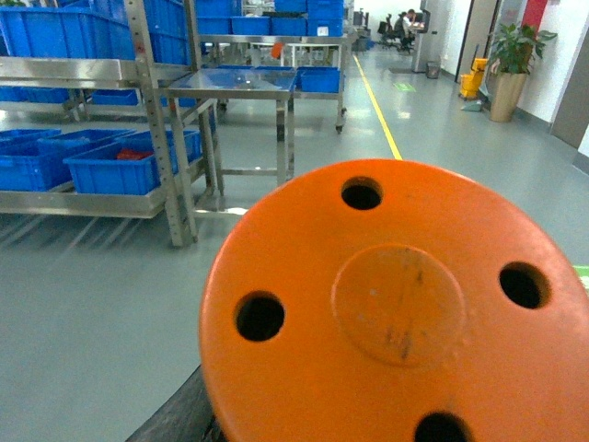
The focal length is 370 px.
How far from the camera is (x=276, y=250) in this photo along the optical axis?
77mm

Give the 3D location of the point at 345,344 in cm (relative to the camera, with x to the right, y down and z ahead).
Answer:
(0.8, 2.1, 6.7)

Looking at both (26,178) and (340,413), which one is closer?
(340,413)

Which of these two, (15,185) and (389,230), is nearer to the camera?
(389,230)

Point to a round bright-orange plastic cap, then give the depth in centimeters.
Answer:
(396, 322), 6.7 centimeters

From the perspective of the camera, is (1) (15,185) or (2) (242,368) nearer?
(2) (242,368)

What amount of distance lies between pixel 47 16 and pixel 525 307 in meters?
1.724

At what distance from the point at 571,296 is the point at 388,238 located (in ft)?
0.115

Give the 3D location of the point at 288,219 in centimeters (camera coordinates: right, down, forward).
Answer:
(-0.3, -0.2, 8.0)

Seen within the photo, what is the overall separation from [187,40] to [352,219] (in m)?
2.316

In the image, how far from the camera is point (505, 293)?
0.249 ft

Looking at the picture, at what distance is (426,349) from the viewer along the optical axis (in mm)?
65

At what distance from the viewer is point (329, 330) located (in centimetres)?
6.8

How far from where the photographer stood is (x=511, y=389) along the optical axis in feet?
0.198

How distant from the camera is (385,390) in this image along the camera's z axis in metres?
0.062

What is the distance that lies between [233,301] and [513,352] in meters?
0.051

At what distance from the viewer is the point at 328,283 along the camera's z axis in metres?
0.073

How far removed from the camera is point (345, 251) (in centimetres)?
7.6
